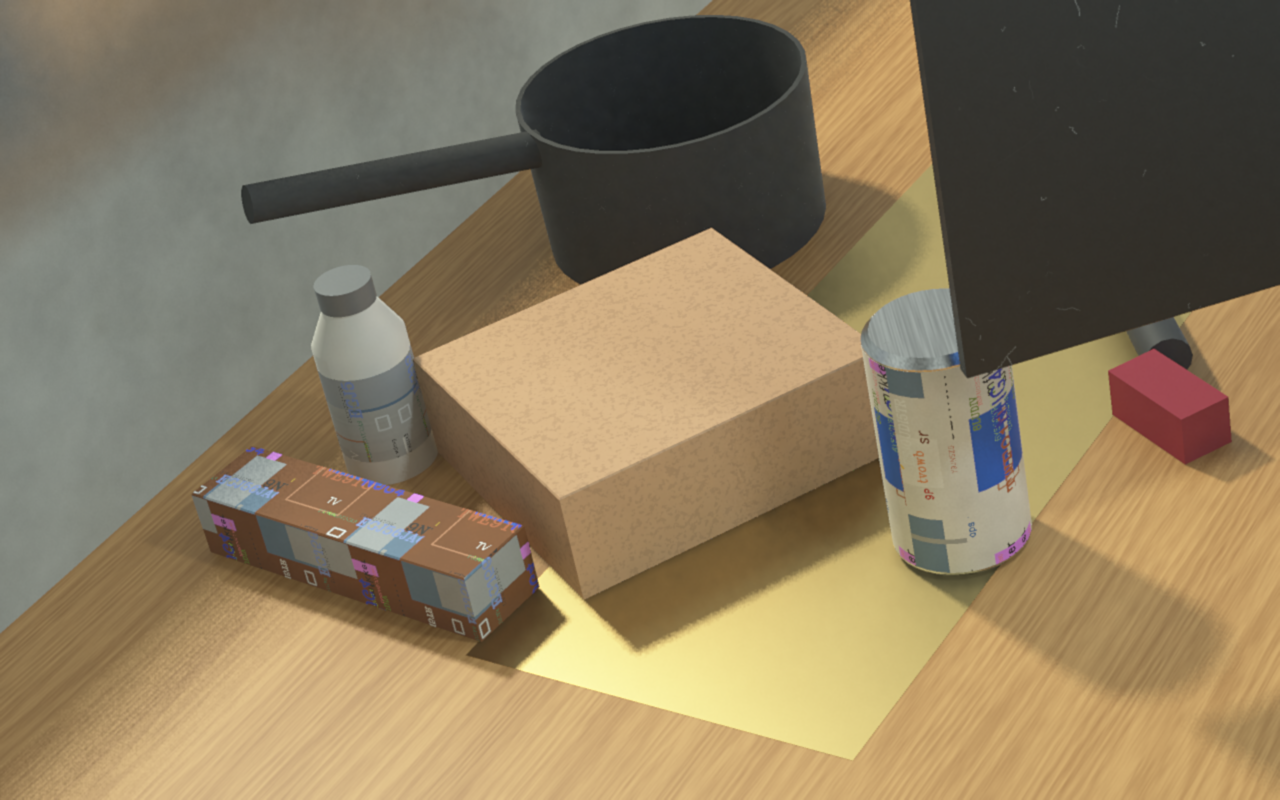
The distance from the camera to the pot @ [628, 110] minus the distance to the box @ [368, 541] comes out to 32.9 centimeters.
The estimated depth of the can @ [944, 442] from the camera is 117.2 centimeters.
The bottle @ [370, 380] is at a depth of 133.7 centimeters.
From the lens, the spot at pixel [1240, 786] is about 106.8 centimeters away.
